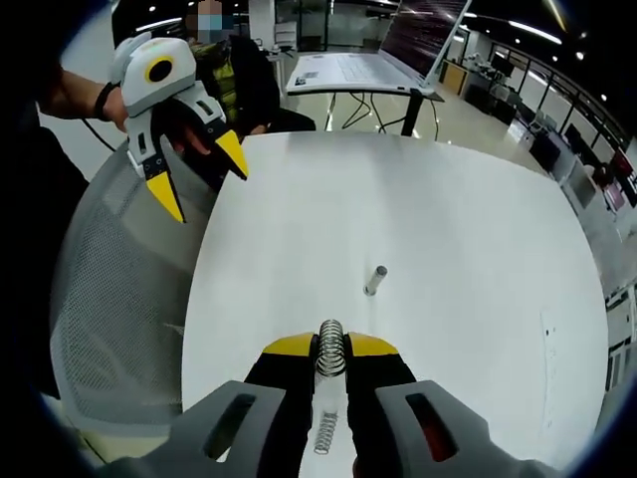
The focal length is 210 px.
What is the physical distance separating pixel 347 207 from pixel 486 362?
308 mm

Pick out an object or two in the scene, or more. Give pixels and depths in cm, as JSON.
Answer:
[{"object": "spring", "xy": [330, 347], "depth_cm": 11.2}]

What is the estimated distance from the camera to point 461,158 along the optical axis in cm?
40.9

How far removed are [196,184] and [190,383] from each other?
342 mm

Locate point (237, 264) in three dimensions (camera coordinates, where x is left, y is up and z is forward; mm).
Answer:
(118, -28, 259)

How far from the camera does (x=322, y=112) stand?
2047mm

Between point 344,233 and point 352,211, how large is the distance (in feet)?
0.136

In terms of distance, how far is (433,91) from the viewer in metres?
0.274

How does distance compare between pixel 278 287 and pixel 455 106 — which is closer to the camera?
pixel 278 287

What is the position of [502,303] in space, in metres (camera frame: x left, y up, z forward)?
(-0.269, -0.092, 0.231)

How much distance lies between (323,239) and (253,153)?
0.251 metres

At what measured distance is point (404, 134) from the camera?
22.06 inches

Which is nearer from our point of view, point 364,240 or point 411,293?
point 411,293

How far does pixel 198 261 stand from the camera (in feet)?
0.852

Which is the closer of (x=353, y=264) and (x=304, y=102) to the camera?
(x=353, y=264)

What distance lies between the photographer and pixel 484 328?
0.214 m

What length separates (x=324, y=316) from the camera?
0.753 ft

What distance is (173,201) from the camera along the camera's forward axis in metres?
0.133
